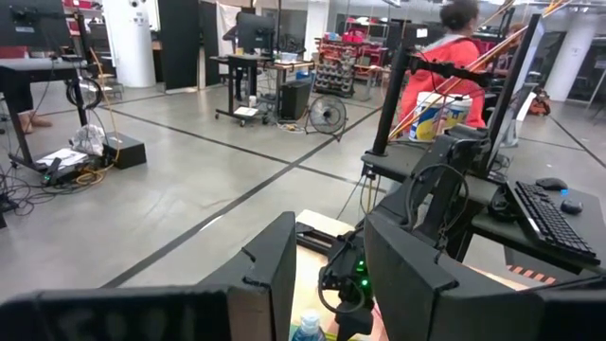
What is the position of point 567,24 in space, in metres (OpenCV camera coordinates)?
(4.313, -2.453, 5.001)

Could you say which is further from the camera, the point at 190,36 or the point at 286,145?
the point at 190,36

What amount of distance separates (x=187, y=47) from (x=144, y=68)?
962 millimetres

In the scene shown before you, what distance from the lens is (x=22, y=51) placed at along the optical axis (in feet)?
7.581

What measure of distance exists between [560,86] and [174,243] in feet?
21.149

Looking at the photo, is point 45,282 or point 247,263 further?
point 45,282

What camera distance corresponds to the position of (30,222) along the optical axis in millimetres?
2148

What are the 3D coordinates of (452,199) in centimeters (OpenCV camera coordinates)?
(32.2, 5.8, 67.1)

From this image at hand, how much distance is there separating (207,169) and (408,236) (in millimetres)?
3168

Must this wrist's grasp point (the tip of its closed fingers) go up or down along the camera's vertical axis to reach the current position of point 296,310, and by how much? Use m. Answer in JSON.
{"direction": "down", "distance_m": 0.288}

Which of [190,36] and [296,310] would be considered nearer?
[296,310]

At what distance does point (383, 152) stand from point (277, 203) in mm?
1583

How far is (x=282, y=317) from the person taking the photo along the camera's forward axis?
0.078 meters

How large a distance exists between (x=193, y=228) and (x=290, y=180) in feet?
3.555

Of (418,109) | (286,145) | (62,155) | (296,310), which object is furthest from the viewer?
(286,145)

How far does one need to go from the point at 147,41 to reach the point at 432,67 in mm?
5585

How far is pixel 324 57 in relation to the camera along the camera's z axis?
5.310 m

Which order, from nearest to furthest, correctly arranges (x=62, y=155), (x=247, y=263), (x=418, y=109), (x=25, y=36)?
(x=247, y=263)
(x=418, y=109)
(x=25, y=36)
(x=62, y=155)

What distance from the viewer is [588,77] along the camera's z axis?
5.056 meters

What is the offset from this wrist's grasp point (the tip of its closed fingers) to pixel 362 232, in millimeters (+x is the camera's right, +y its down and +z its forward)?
(90, 86, 437)

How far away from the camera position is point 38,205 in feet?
7.619

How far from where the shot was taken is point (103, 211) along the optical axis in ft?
7.618

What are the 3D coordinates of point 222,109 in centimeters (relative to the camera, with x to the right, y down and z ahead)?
(-134.3, -102.4, 491.9)

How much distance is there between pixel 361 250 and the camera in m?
0.524

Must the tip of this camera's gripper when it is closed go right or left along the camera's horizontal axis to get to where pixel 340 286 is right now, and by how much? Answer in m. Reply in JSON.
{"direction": "right", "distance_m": 0.055}

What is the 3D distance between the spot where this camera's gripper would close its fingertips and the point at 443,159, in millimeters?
534

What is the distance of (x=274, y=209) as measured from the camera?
2.530 m
